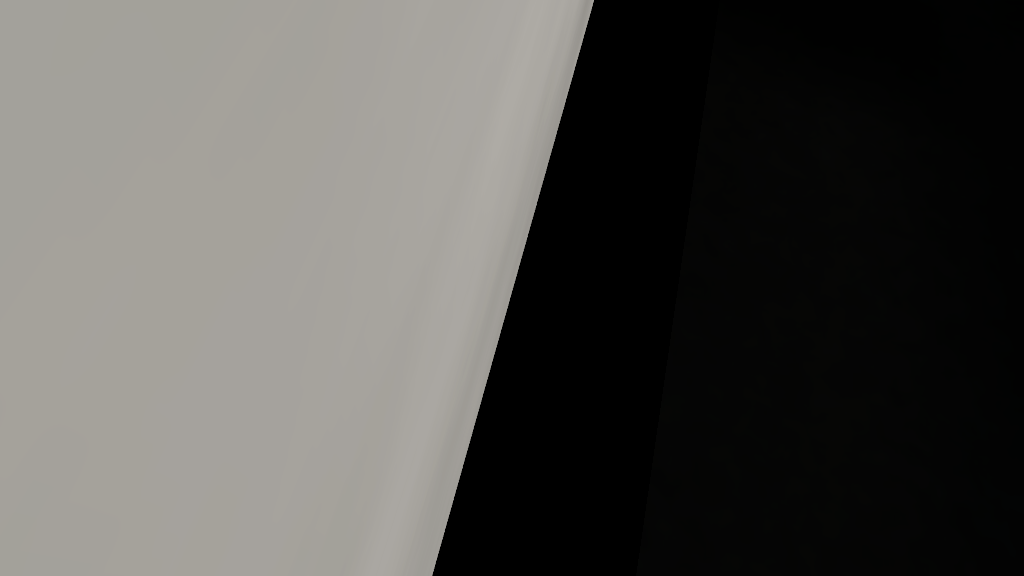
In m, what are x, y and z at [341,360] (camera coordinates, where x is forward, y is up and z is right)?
(0.177, -0.020, -0.046)

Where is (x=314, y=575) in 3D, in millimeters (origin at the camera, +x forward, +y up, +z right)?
(210, -92, -63)

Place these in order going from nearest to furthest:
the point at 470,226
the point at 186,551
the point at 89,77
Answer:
the point at 89,77
the point at 186,551
the point at 470,226

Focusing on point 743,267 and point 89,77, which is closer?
point 89,77

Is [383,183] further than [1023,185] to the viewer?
No

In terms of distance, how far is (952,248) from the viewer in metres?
1.140

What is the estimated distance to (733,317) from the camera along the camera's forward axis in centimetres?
104.4

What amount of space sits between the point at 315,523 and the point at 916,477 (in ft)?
3.309

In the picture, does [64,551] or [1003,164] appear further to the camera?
[1003,164]

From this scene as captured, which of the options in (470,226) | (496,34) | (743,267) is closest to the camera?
(496,34)

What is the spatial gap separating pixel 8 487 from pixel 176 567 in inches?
2.00

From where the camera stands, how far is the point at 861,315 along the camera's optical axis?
1064 millimetres

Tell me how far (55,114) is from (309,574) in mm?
178

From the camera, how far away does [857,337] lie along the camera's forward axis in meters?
1.045

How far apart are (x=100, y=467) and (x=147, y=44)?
0.051 m

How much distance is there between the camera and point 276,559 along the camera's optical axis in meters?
0.165

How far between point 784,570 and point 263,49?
3.170 ft

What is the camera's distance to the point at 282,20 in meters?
0.098

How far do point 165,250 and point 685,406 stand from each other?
0.952 m

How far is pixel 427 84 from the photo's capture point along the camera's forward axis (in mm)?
193

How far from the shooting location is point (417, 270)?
25.0 cm

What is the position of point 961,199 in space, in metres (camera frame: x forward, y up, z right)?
(1.193, 0.160, 0.814)

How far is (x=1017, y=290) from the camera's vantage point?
3.644 feet
